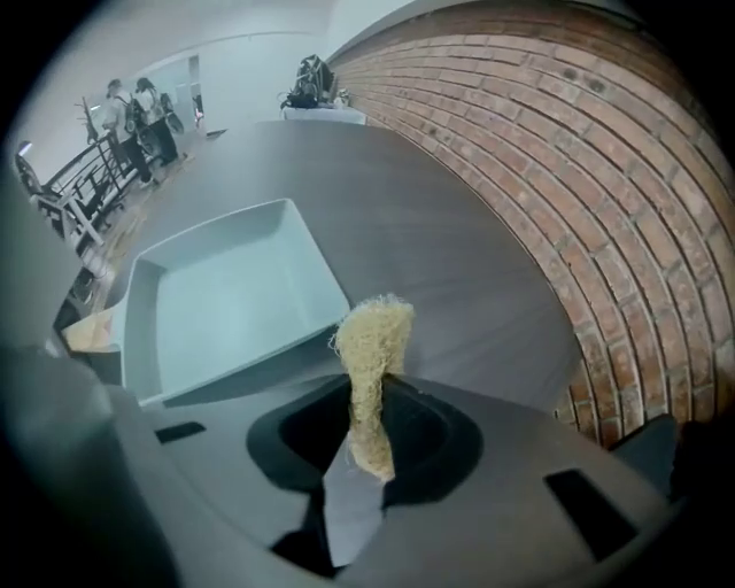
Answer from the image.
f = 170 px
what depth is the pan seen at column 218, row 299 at 14.1 centimeters
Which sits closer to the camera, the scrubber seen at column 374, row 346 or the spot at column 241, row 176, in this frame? the scrubber seen at column 374, row 346
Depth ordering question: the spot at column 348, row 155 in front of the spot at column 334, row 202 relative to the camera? no
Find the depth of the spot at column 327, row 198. 25.7 centimeters
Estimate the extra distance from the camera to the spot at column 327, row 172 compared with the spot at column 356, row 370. 20.5 centimeters
